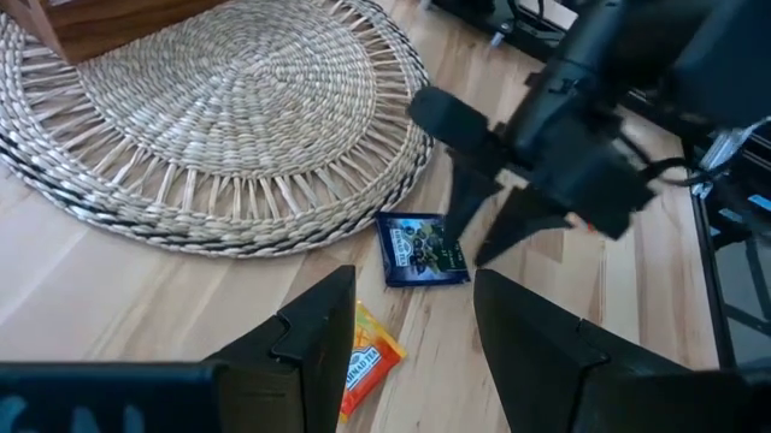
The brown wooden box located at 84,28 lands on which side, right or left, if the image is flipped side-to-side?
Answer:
right
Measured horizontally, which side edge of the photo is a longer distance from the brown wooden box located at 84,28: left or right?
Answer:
right
